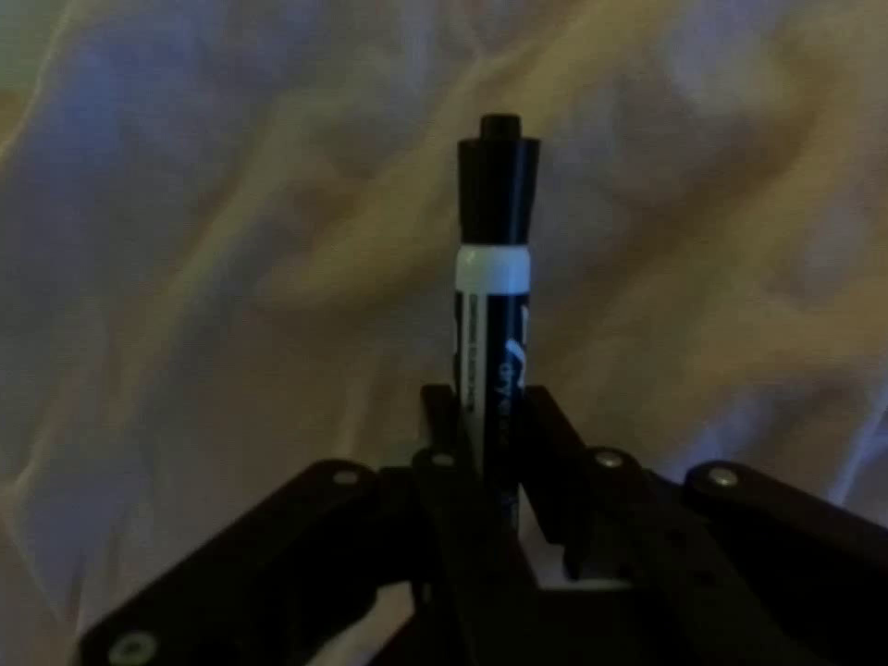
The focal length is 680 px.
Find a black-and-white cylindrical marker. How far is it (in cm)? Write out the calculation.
Pixel: (498, 155)
Edge pixels: (455, 318), (527, 322)
Size in the image = √((527 - 455)² + (322 - 318)²) = 72 px
Real size ≈ 1.6 cm
Distance from the camera = focal length · real size / size in the image = 680 · 1.6 / 72 = 15.1 cm
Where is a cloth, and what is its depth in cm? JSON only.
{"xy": [128, 255], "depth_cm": 20.8}
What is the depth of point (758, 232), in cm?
15.3
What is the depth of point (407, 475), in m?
0.130
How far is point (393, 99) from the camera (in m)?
0.178
